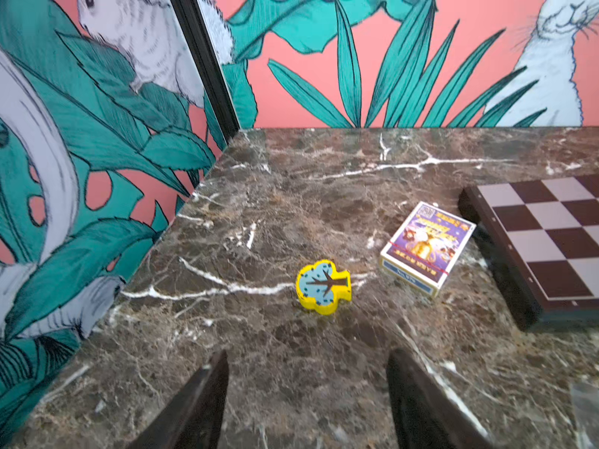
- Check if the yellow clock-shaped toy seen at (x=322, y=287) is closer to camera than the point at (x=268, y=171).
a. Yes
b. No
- a
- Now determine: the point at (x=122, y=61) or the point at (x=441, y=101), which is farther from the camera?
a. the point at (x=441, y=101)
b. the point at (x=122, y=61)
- a
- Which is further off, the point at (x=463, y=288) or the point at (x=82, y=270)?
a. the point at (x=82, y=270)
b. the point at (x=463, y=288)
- a
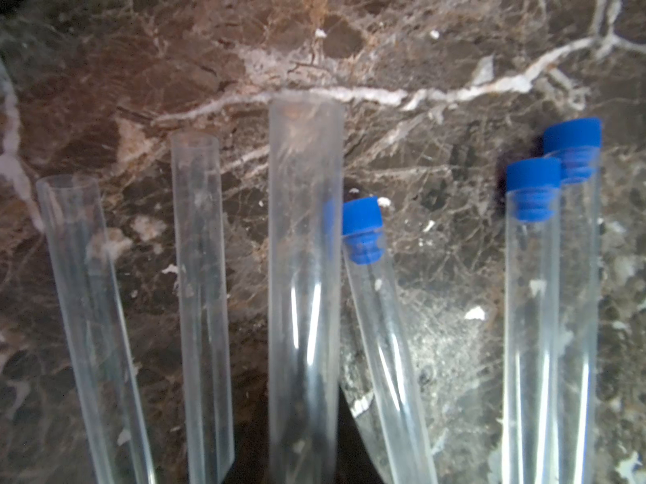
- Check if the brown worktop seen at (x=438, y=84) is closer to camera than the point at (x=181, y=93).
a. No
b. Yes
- a
